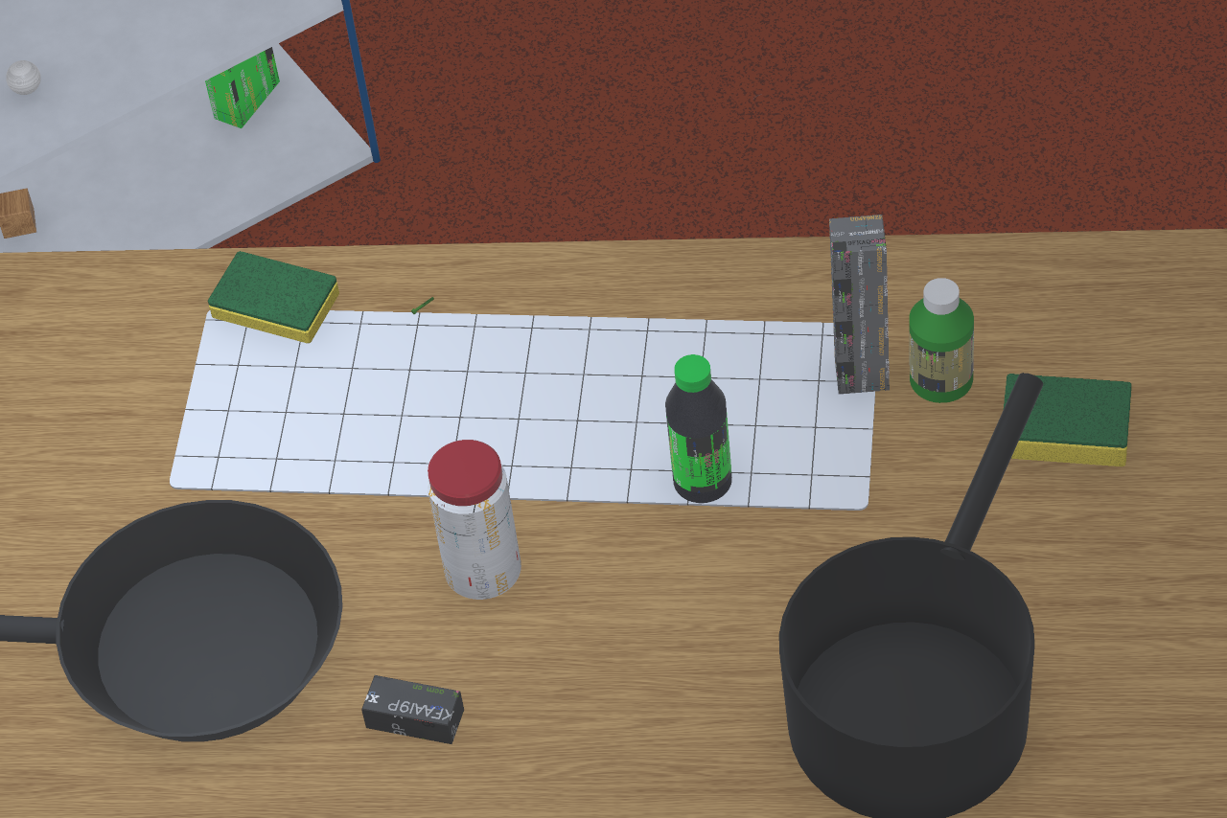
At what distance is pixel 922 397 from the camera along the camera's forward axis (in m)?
2.899

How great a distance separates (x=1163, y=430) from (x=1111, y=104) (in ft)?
4.275

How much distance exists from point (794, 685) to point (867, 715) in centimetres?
13.1

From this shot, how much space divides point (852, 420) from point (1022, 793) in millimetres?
402

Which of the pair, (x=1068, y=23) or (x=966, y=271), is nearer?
(x=966, y=271)

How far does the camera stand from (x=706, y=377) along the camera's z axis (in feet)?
8.980

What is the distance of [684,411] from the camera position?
2757 millimetres

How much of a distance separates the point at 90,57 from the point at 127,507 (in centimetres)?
113.1

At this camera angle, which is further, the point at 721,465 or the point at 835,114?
the point at 835,114

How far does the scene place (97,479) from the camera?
2.915m

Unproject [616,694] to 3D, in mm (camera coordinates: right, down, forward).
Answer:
(3, 235, 2731)

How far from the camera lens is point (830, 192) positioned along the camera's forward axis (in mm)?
4038

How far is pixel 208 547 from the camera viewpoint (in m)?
2.846

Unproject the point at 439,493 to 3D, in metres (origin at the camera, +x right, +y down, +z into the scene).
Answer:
(-0.141, 0.069, 2.697)

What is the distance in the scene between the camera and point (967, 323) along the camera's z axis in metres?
2.836

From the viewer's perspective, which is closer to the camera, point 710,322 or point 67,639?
point 67,639

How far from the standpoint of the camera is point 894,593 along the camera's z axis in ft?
8.920
